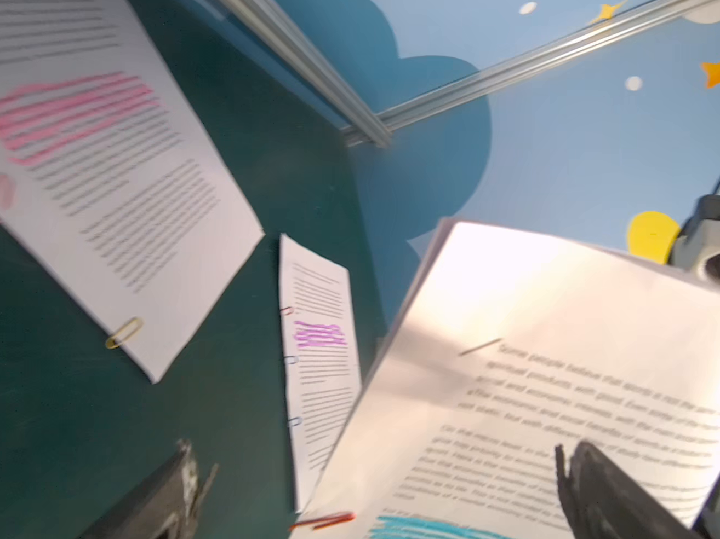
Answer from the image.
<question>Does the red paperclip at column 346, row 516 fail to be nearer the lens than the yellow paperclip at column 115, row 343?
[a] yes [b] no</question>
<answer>b</answer>
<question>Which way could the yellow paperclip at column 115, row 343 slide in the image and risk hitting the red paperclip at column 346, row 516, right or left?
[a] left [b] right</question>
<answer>b</answer>
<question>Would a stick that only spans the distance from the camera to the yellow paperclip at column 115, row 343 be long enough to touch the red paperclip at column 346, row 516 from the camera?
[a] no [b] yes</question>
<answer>b</answer>
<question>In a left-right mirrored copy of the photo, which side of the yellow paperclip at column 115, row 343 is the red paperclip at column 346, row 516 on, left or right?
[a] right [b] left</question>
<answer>b</answer>
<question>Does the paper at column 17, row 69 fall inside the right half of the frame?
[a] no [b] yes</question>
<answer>a</answer>
